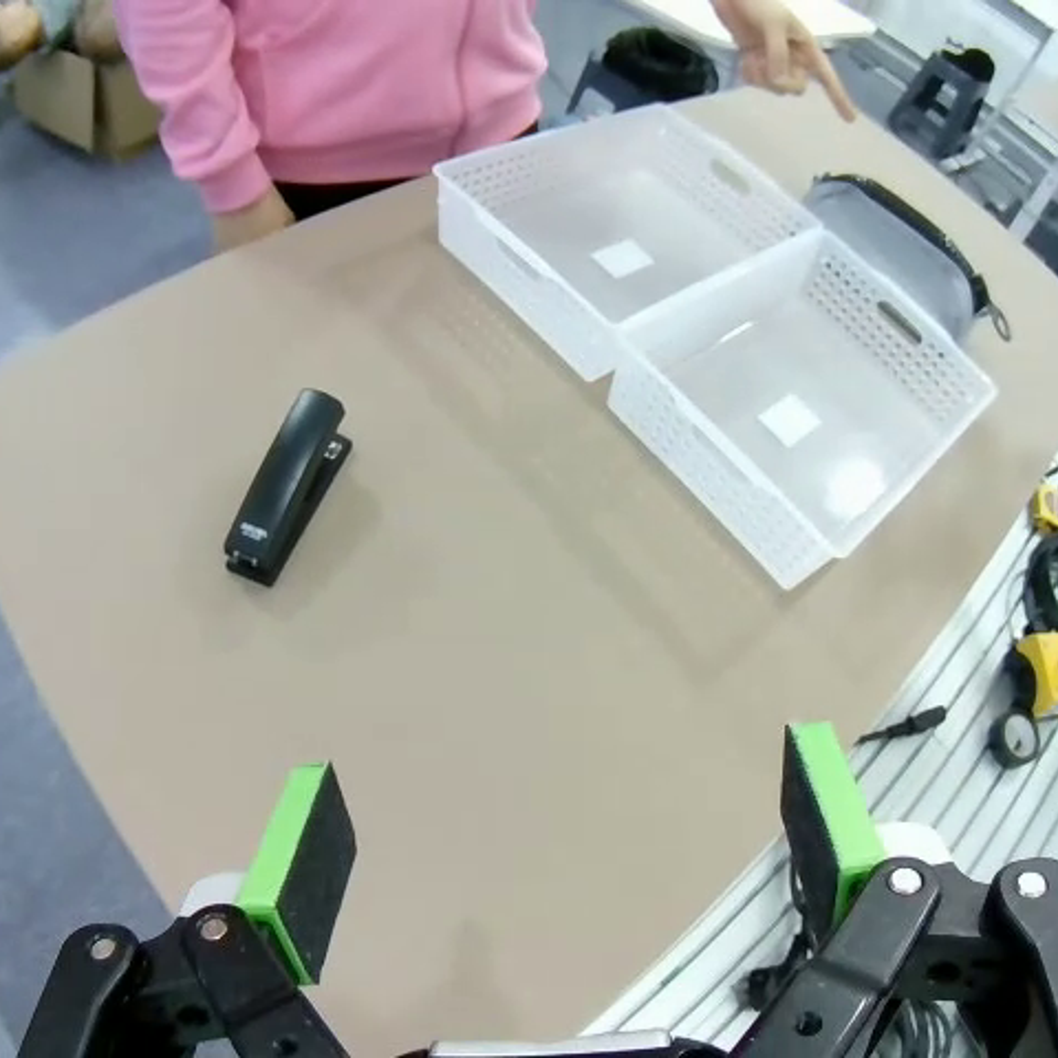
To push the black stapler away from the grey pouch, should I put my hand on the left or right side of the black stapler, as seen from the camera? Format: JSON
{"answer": "right"}

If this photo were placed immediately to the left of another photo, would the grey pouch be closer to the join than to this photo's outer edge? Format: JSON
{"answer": "yes"}

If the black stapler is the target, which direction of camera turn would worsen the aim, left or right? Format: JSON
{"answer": "right"}

